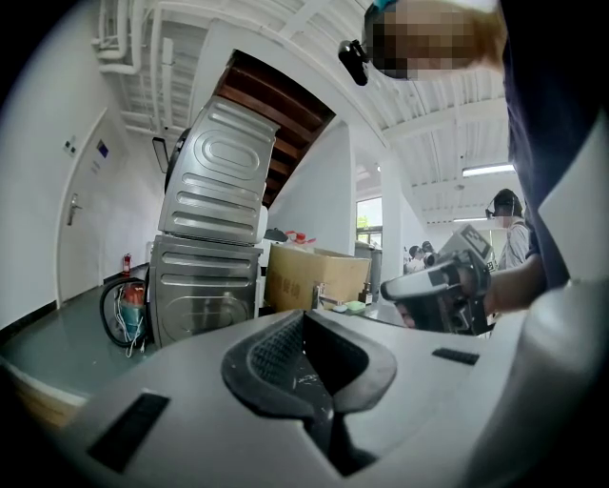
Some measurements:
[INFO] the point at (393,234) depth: 1.71 metres.
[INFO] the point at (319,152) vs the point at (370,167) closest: The point at (319,152).
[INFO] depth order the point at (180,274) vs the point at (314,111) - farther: The point at (314,111).
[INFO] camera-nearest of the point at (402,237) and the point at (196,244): The point at (196,244).
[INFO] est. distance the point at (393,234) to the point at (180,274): 2.10 metres.
